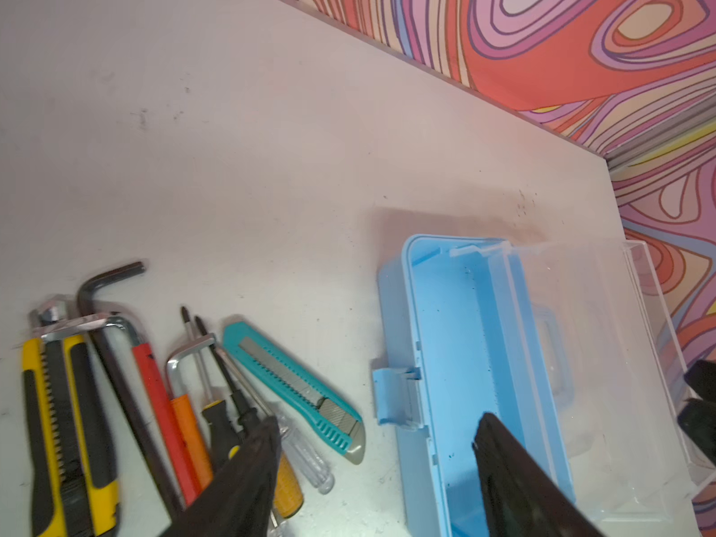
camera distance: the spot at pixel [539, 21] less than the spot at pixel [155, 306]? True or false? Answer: false
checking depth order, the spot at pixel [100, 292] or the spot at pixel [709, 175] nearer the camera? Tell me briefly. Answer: The spot at pixel [100, 292], it seems.
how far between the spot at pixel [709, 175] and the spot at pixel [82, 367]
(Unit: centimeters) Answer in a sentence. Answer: My estimate is 92.9 cm.
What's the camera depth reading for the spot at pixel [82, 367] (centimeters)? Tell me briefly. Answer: Depth: 21.6 cm.
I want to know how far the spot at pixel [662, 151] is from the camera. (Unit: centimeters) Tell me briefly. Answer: 58.9 cm from the camera.
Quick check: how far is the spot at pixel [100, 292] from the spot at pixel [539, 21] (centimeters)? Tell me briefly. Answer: roughly 61.1 cm
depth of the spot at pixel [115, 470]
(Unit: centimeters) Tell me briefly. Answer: Estimated at 21.4 cm.
